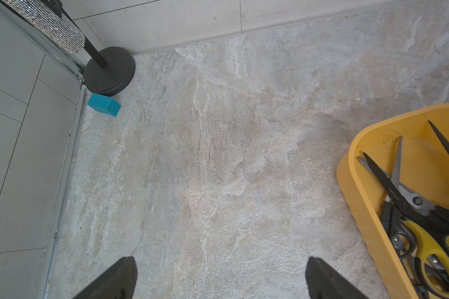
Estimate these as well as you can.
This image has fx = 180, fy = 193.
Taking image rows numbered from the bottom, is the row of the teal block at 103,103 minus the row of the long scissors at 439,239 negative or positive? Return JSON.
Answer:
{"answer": "positive"}
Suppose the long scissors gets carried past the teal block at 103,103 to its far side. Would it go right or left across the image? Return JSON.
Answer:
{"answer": "left"}
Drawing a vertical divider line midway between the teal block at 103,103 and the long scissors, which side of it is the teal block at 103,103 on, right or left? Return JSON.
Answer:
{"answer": "left"}
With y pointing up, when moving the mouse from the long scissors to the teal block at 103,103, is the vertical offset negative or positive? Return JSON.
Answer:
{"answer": "positive"}
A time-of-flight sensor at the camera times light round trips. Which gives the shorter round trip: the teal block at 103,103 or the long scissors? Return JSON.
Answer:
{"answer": "the long scissors"}
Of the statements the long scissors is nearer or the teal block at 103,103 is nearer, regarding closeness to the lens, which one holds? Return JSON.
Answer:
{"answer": "the long scissors is nearer"}
